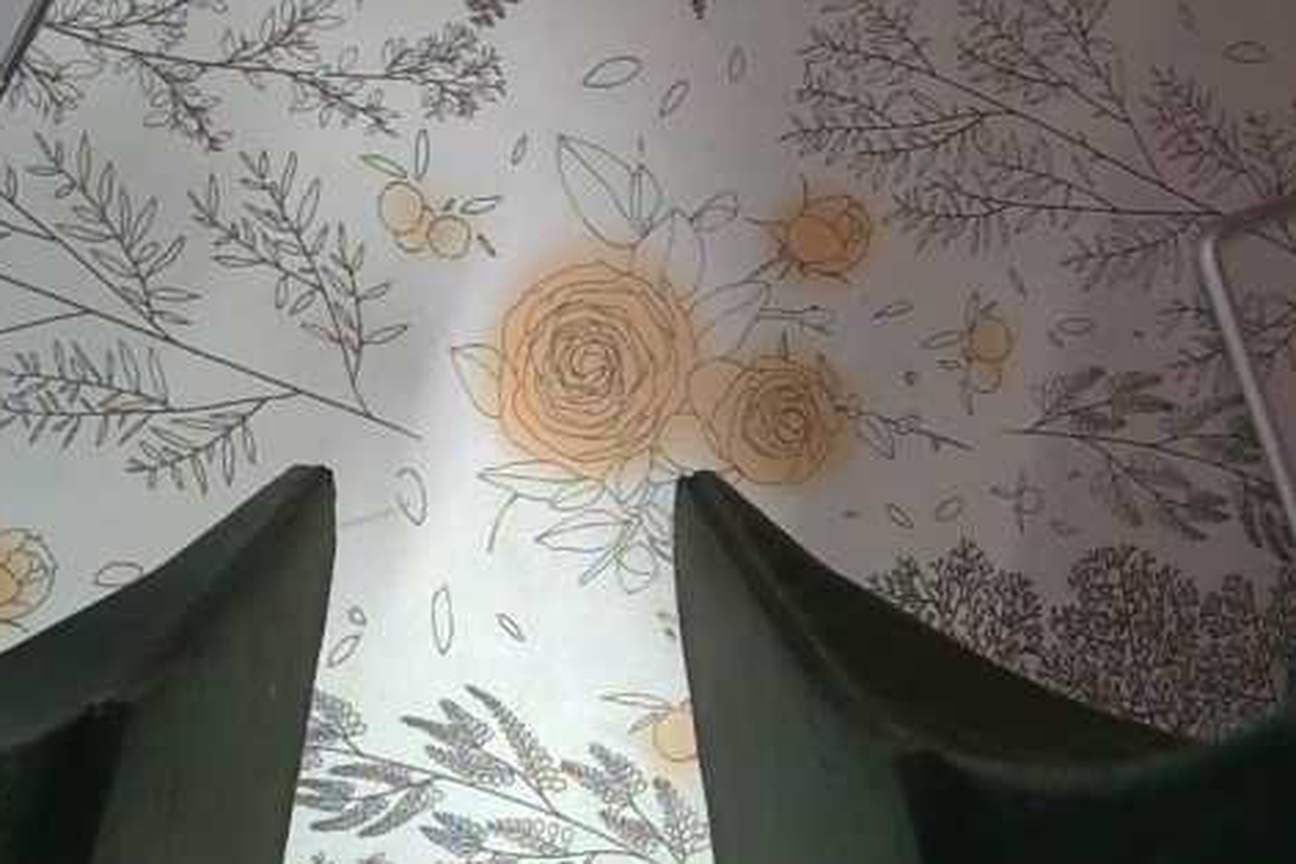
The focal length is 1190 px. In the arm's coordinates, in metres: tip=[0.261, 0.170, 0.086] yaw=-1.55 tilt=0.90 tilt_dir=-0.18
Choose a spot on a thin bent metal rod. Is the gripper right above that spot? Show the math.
Thin bent metal rod: pixel (1250, 383)
Going straight down, the gripper lands at: (409, 444)
Gap right in the image ≈ 0.190 m
Gap up in the image ≈ 0.011 m
Image right, in the arm's axes = (cos(yaw), sin(yaw)) = (cos(-1.55), sin(-1.55)) = (0.021, -1.000)
Image up, in the arm's axes = (-sin(yaw), cos(yaw)) = (1.000, 0.021)
Move = gap right × image right + gap up × image up = 0.190 × (0.021, -1.000) + 0.011 × (1.000, 0.021) = (0.015, -0.190) m
Target = tip + move = (0.261, 0.170) + (0.015, -0.190) = (0.276, -0.020) m
Distance to move = √(0.015² + (-0.190)²) = 0.191 m
Lined up (within 0.02 m)? 0.191 ≥ 0.02, so no
